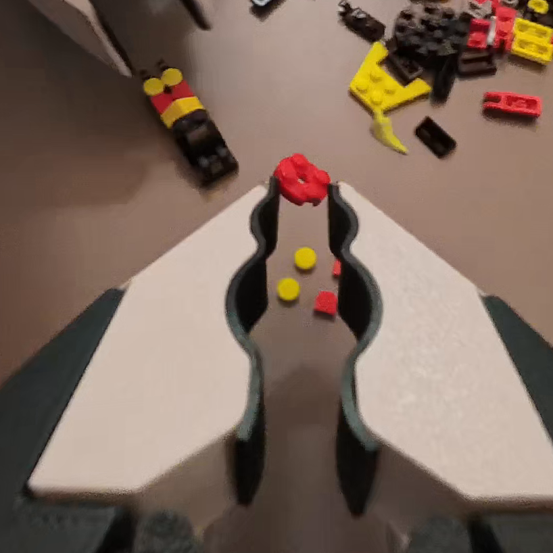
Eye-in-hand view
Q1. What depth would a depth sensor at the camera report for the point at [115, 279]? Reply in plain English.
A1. Depth: 0.206 m.

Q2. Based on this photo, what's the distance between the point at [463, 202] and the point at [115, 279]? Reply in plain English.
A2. approx 0.136 m

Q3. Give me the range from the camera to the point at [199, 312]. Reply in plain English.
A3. Depth: 0.091 m.

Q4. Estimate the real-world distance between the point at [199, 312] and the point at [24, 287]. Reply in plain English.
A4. Looks like 0.140 m.

